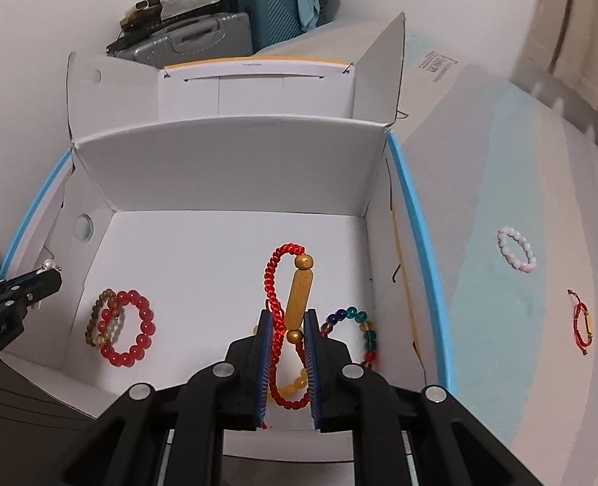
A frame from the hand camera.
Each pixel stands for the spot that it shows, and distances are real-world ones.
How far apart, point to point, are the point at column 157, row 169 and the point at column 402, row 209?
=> ~24.3 cm
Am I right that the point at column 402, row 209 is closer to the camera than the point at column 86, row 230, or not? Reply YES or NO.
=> YES
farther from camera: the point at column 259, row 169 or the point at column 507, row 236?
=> the point at column 507, row 236
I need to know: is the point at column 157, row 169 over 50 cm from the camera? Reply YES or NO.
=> NO
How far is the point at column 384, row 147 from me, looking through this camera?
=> ~22.6 cm
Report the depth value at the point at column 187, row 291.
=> ~25.0 cm
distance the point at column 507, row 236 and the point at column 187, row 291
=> ~41.0 cm
